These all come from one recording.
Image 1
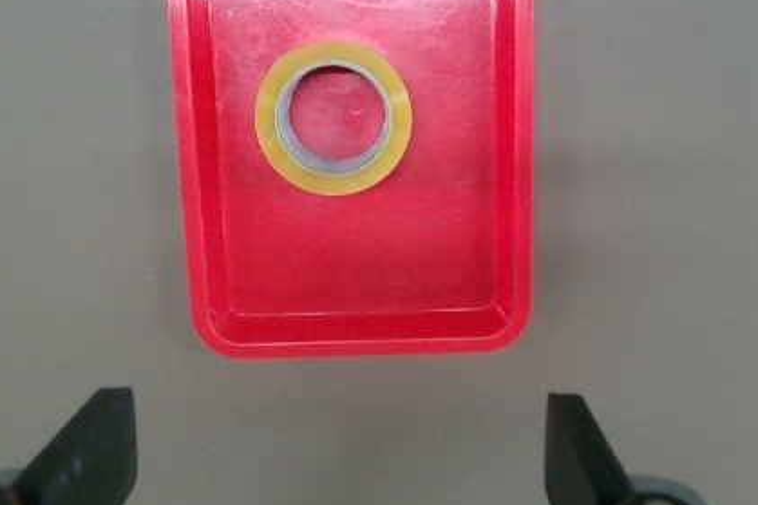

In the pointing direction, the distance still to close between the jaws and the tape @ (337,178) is 14 in.
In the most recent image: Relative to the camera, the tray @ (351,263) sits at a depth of 22 in.
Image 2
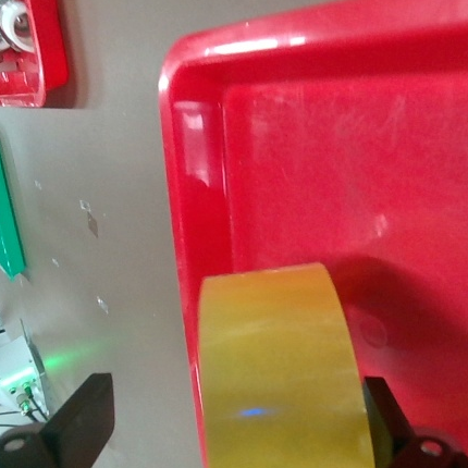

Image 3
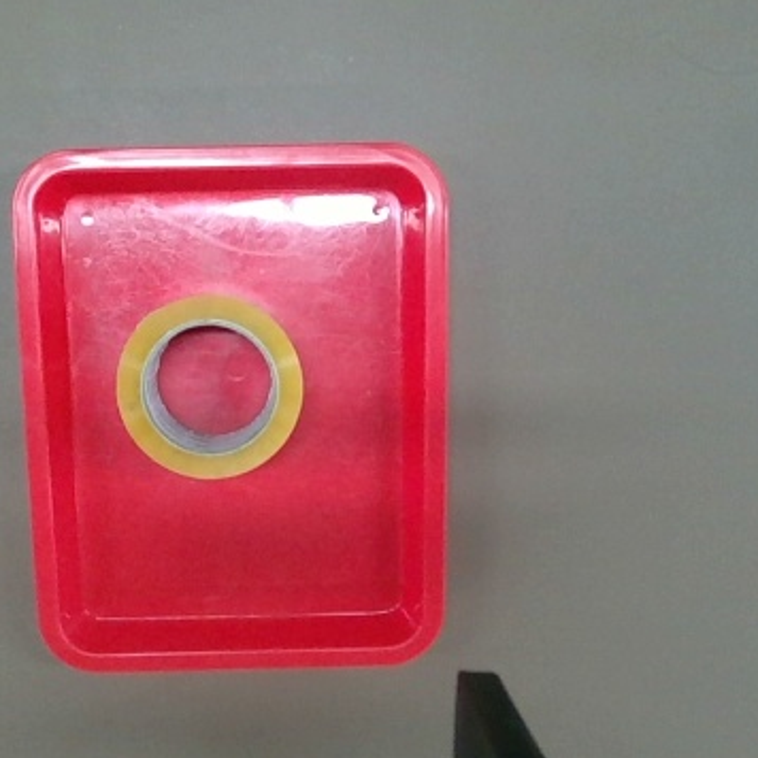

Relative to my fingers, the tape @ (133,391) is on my left.
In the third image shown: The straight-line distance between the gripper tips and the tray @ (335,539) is 16 in.
